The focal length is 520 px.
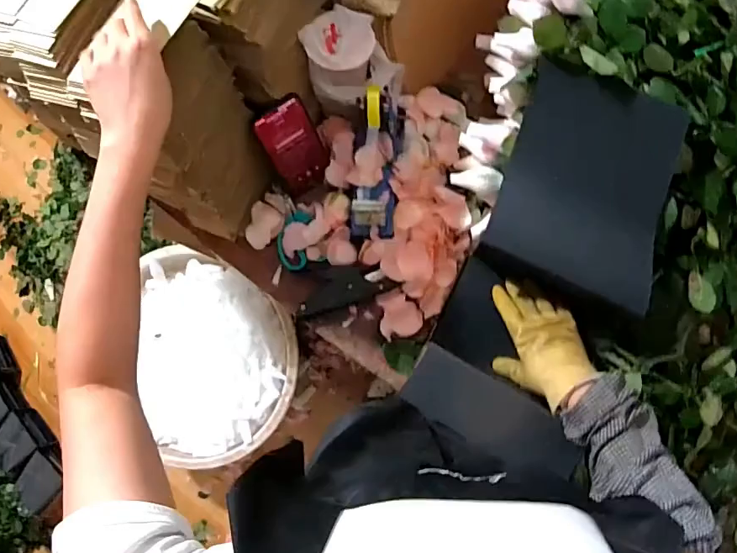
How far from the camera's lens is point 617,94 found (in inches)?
22.46

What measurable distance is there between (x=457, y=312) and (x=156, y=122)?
45.7 centimetres

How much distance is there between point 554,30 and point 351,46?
0.263 m

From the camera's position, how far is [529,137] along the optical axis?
23.28 inches

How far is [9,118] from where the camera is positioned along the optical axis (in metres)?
1.916

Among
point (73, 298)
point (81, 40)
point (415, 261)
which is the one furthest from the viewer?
point (415, 261)

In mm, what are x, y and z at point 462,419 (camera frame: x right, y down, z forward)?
(101, 153, 532)

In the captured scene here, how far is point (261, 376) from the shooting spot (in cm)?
121.6

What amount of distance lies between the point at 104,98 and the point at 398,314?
1.567ft

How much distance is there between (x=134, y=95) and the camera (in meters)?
0.388

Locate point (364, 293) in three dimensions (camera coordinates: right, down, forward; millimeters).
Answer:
(-5, 24, 734)

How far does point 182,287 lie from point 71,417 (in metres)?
0.983

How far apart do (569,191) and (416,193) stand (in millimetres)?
234

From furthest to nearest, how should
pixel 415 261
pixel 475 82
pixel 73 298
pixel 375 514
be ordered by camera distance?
pixel 475 82
pixel 415 261
pixel 73 298
pixel 375 514

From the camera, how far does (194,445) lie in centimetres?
119.4

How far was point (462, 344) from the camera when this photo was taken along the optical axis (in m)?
0.701

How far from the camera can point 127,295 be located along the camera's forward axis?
41.0cm

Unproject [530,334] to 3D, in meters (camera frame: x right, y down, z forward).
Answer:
(0.193, 0.071, 0.594)

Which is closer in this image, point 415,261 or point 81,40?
point 81,40

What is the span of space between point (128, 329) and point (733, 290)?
807mm

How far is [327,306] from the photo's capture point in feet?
2.422
